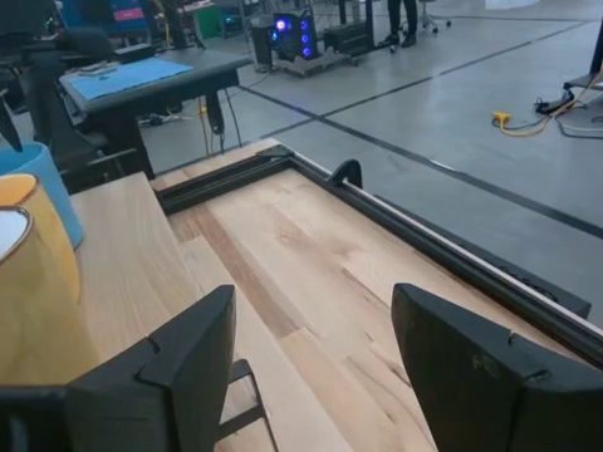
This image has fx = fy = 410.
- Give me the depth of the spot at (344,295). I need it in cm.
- It's 50.3 cm away.
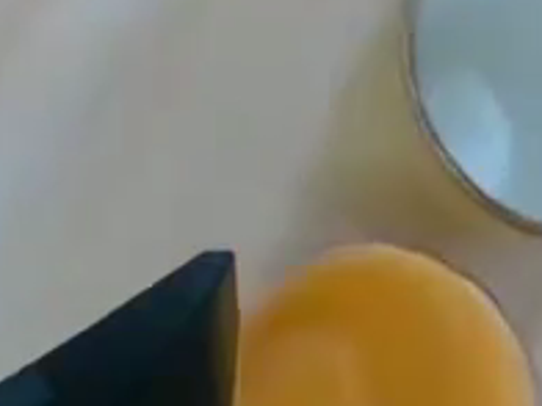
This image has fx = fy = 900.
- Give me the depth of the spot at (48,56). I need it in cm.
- It's 46.7 cm away.
